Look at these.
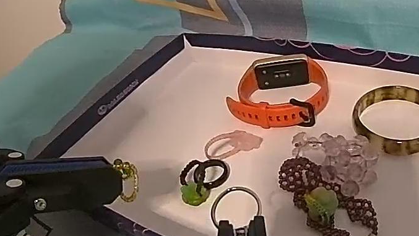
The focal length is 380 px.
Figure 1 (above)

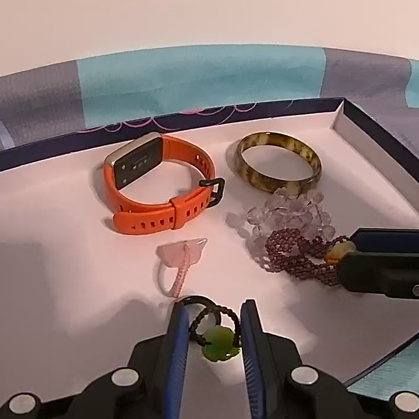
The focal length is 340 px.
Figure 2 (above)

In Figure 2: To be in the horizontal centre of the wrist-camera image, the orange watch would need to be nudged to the right.
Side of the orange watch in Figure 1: right.
